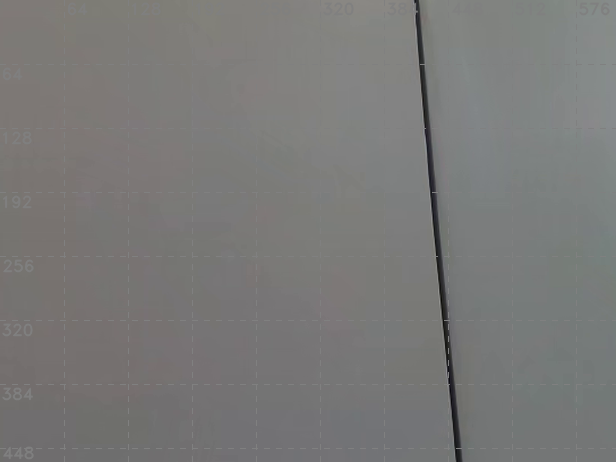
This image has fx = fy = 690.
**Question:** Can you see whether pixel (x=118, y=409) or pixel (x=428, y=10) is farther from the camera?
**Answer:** Pixel (x=428, y=10).

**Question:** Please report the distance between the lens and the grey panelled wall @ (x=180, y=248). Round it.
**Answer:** About 43 cm.

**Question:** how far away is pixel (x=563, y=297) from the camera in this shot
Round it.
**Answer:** About 44 cm.

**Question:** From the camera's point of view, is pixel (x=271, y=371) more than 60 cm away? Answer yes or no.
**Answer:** No.

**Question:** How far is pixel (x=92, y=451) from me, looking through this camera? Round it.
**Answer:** About 37 cm.

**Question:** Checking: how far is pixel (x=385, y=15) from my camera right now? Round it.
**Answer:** About 53 cm.

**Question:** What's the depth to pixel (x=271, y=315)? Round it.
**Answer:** About 42 cm.

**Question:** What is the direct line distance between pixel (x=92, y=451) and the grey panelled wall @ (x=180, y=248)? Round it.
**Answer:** About 13 cm.

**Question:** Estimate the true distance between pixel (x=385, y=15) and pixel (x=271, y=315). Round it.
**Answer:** About 25 cm.

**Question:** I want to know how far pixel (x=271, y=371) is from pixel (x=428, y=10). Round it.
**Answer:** About 30 cm.

